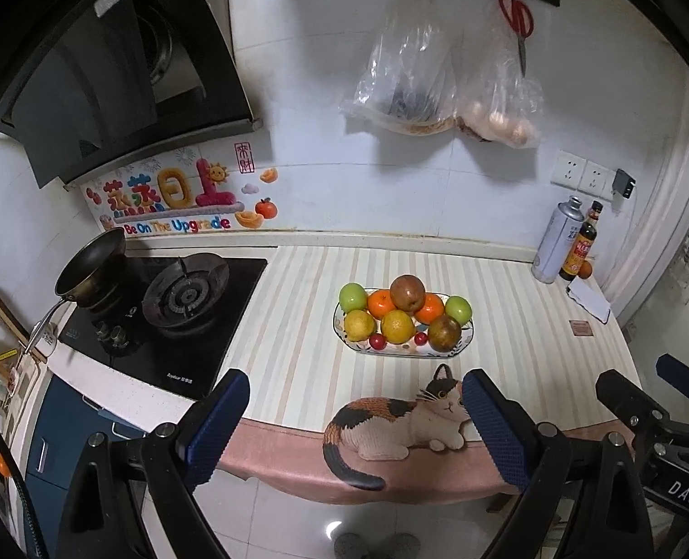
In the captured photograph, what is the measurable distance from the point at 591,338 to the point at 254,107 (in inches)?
37.82

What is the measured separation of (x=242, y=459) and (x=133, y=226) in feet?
2.919

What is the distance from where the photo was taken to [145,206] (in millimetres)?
724

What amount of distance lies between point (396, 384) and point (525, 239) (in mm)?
535

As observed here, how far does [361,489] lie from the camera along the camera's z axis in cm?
33.6

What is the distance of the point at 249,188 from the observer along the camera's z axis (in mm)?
661

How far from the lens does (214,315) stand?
1.945 feet

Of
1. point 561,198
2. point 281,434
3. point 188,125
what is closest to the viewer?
point 281,434

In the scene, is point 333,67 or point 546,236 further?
point 546,236

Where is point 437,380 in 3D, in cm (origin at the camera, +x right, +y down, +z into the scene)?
(16.9, 18.3, 46.3)

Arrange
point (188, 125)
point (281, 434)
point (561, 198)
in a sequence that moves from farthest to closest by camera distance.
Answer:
point (561, 198)
point (188, 125)
point (281, 434)

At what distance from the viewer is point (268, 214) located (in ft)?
2.351

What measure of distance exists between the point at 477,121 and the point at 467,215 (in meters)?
0.272

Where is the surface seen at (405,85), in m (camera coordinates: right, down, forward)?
(0.091, -0.306, 0.351)

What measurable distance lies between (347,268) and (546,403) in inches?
21.67

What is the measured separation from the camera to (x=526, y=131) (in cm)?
37.1

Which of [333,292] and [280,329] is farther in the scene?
[333,292]

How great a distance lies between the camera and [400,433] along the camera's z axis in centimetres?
39.8

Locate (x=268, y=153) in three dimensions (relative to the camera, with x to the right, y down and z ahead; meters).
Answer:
(-0.179, -0.295, 0.587)

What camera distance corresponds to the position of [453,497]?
13.24 inches

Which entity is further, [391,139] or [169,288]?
[169,288]

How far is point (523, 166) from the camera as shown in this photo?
20.00 inches

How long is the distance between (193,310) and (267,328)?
0.632 feet
